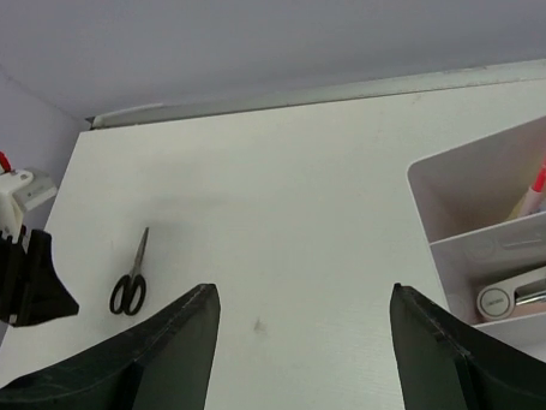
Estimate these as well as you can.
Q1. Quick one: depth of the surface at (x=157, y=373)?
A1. Roughly 9 centimeters.

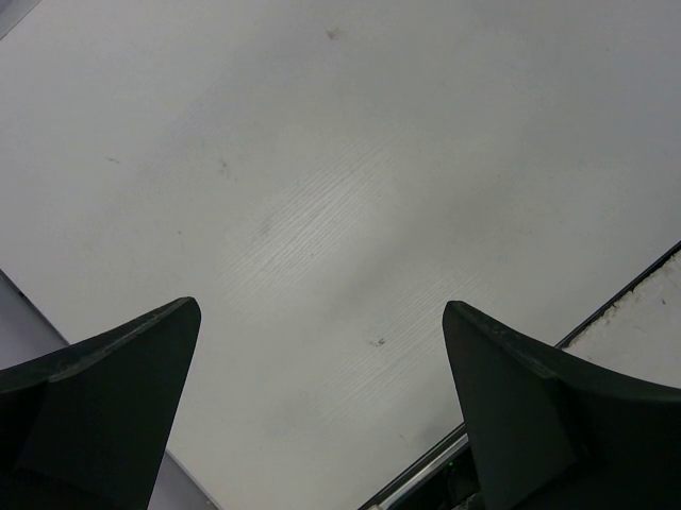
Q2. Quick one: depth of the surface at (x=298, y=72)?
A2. Roughly 47 centimeters.

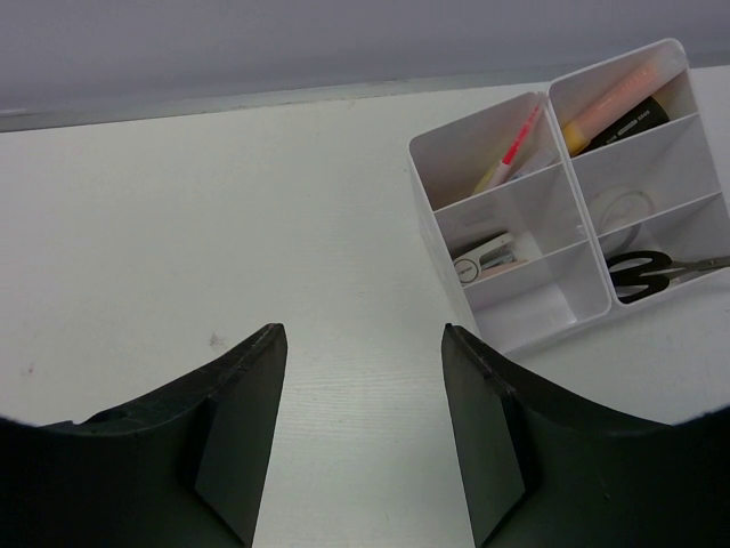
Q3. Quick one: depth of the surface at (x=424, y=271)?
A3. Roughly 41 centimeters.

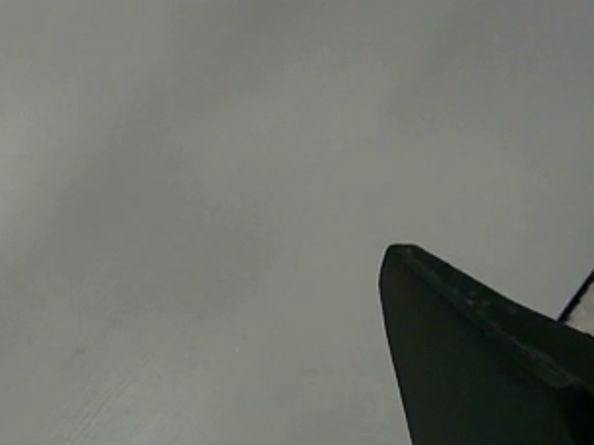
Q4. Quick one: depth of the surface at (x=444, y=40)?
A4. Roughly 57 centimeters.

